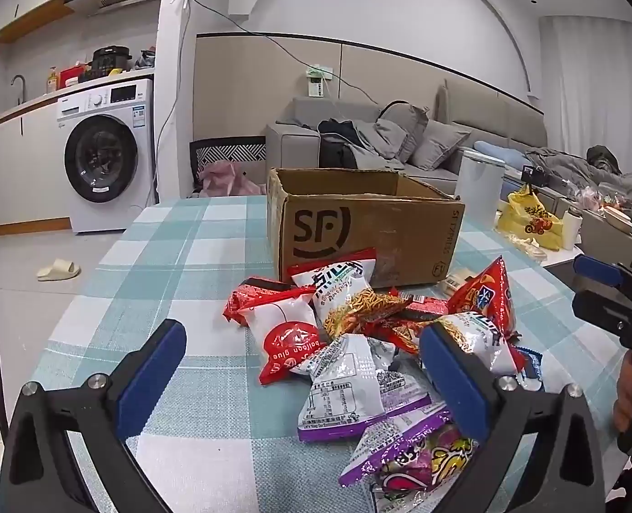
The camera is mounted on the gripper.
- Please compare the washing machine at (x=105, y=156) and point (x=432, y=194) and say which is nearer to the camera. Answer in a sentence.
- Between the washing machine at (x=105, y=156) and point (x=432, y=194), the one more in the foreground is point (x=432, y=194).
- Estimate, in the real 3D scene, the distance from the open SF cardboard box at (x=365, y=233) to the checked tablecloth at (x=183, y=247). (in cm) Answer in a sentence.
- As the crow flies, the open SF cardboard box at (x=365, y=233) to the checked tablecloth at (x=183, y=247) is 25.1 cm.
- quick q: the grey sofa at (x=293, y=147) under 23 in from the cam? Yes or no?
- no
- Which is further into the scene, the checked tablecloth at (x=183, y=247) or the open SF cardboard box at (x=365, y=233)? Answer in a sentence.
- When the checked tablecloth at (x=183, y=247) and the open SF cardboard box at (x=365, y=233) are compared by camera distance, the farther is the checked tablecloth.
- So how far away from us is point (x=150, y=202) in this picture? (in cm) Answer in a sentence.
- The camera sees point (x=150, y=202) at a depth of 130.8 cm.
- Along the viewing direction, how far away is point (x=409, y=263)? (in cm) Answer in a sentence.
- Point (x=409, y=263) has a depth from the camera of 29.2 cm.
